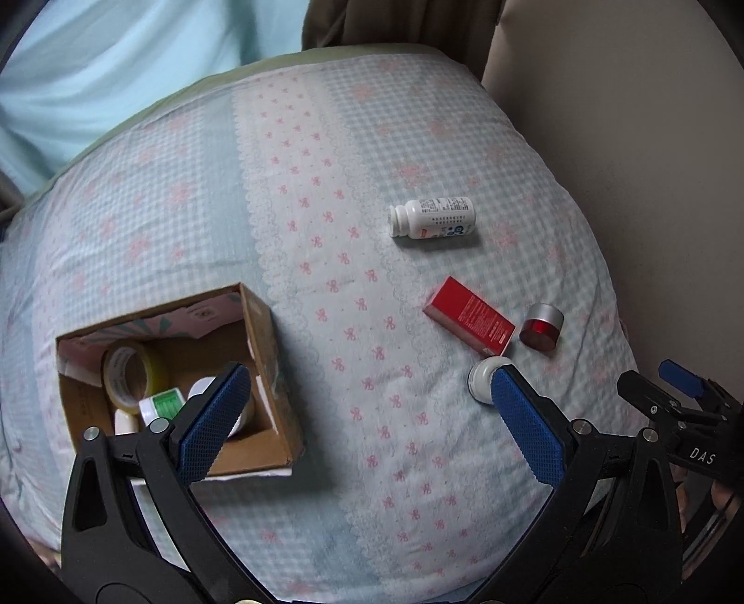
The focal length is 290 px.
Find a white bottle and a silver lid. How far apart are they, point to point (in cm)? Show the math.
White bottle: at (432, 218), depth ≈ 32.9 cm
Silver lid: at (548, 313), depth ≈ 30.3 cm
Difference across the image ≈ 18.4 cm
Depth difference = 32.9 - 30.3 = 2.6 cm
Straight-line distance = √(difference across the image² + depth difference²) = √(18.4² + 2.6²) = 18.6 cm
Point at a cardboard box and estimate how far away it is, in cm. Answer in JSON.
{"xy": [272, 371], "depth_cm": 23.9}
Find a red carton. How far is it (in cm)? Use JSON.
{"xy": [470, 316], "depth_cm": 30.4}
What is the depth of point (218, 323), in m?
0.300
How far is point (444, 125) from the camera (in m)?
0.429
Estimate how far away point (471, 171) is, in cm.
40.1
